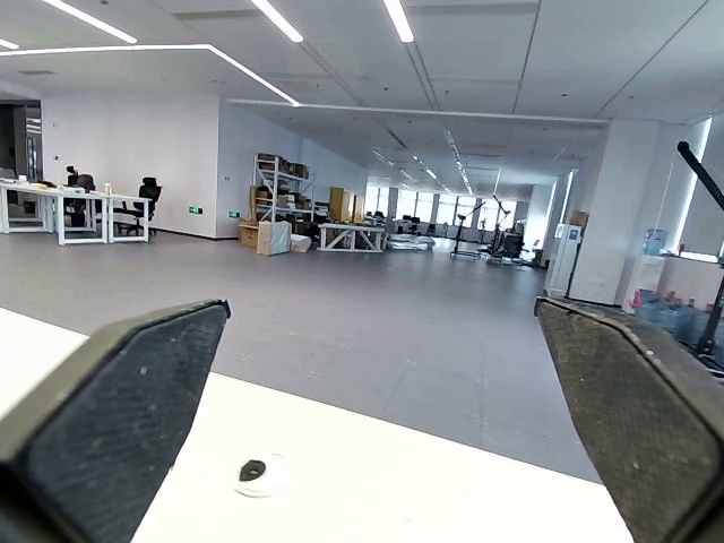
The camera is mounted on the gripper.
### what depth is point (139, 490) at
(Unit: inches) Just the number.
2.6

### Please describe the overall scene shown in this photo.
The photo shows a spacious, open-plan office seen from above a white surface, with two dark gripper fingers in the foreground. Desks and office chairs stand on the left, while shelving loaded with boxes is placed along a wall farther back. Linear ceiling lights run overhead, and windows brighten the far end of the room.

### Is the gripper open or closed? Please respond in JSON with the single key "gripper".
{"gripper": "open"}

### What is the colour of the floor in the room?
Grey

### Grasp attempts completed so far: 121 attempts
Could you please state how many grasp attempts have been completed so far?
A total of 121 grasp attempts have been completed so far.

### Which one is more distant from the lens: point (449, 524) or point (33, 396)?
point (449, 524)

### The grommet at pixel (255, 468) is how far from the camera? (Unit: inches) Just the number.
12.9

